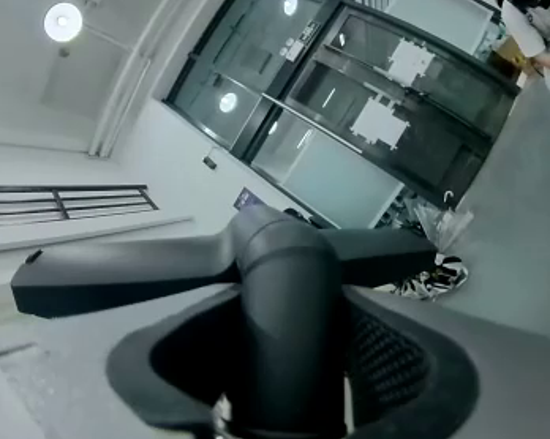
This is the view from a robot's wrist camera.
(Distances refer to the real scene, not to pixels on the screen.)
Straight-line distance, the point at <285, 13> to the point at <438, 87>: 2.37 m.
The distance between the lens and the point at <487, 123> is 1.93 m.
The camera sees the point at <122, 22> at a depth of 2.49 m.
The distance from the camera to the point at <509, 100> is 1.76 m.
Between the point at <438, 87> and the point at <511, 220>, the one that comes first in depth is the point at <511, 220>.
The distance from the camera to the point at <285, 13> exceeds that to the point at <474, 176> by 0.50 m.
